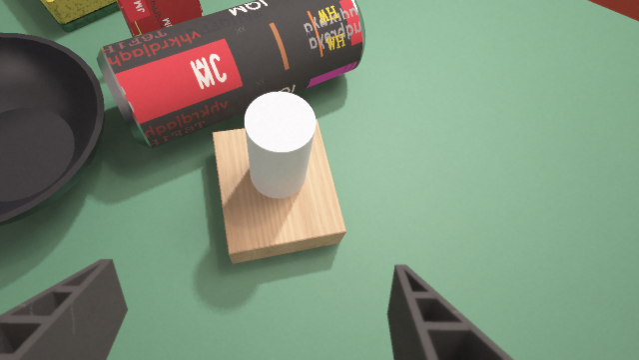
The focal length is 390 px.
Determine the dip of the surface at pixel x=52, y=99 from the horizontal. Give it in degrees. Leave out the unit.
36

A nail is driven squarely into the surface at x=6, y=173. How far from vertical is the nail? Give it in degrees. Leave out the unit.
0

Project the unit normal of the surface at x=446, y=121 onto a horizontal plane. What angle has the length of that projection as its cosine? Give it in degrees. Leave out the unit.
90

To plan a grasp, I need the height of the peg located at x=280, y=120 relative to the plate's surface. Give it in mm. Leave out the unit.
47

